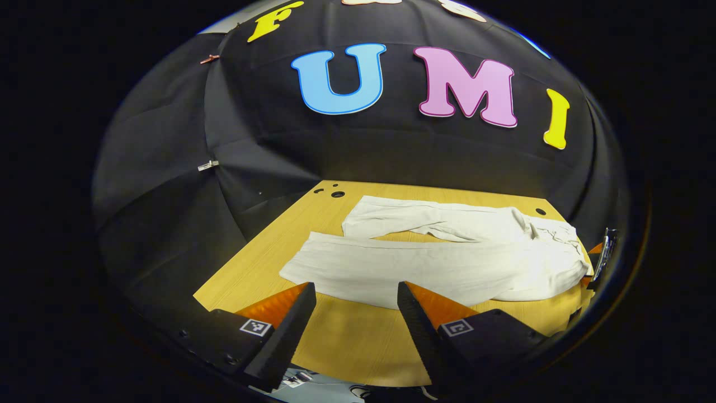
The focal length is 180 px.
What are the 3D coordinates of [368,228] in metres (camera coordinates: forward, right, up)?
(0.501, 0.031, -0.075)

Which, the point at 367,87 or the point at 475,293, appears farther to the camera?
the point at 367,87

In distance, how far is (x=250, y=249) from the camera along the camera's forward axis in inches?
17.10

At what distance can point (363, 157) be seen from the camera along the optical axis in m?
0.674

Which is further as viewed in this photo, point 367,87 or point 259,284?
point 367,87

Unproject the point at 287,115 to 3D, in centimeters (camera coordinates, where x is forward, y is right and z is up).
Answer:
(58.5, -27.7, 40.5)

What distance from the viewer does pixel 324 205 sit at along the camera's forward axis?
0.643 m

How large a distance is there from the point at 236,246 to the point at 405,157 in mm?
933

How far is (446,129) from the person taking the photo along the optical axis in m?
0.493

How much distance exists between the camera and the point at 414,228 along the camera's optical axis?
47.6cm

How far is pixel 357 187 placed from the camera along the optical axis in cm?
75.6

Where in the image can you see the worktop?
(358, 341)

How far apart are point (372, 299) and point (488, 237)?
378mm

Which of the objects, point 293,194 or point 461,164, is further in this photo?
point 293,194

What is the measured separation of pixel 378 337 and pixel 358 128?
66.1cm

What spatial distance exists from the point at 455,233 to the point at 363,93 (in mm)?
559

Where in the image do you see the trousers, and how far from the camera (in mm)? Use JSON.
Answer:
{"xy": [447, 257], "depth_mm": 364}

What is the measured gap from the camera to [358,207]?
1.974 ft

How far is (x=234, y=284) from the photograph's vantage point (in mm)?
317
